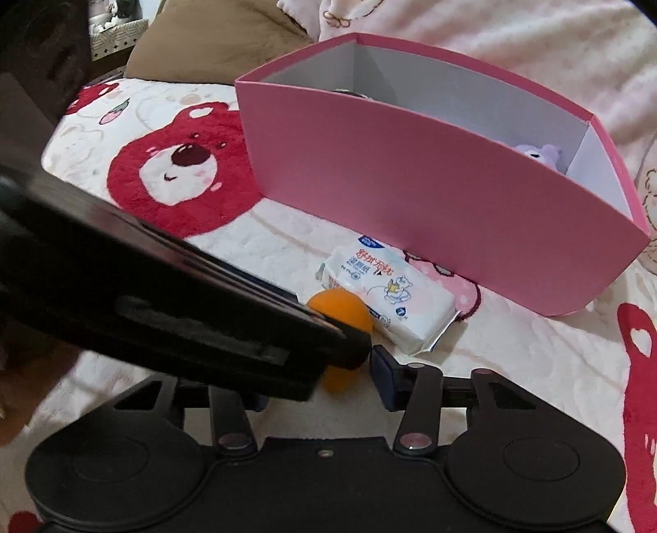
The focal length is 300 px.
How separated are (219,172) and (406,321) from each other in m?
0.22

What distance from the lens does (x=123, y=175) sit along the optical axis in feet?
0.86

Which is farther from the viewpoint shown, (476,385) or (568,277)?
(568,277)

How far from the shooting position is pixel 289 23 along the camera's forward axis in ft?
1.06

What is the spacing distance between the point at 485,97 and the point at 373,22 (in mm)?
166

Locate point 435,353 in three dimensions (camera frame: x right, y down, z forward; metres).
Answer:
(0.065, 0.042, 0.169)

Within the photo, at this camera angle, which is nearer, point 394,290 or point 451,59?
point 394,290

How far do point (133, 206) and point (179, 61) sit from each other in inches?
16.10

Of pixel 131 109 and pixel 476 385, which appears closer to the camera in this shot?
pixel 476 385

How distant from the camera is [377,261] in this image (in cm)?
18.9

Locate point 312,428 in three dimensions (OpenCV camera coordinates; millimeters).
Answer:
(-6, 74, 142)

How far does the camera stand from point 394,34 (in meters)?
0.27

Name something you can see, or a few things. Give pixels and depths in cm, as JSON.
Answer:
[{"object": "box", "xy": [431, 213], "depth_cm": 18.1}, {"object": "brown cushion", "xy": [214, 44], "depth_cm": 38.0}, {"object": "sponge", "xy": [343, 309], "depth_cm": 15.3}, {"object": "wipes pack", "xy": [390, 295], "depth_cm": 17.2}]

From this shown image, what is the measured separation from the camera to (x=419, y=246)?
0.21 metres

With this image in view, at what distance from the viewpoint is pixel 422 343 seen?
0.16 m

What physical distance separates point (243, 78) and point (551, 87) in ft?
1.08

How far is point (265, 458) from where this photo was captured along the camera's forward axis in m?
0.05

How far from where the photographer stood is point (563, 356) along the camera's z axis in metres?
0.16
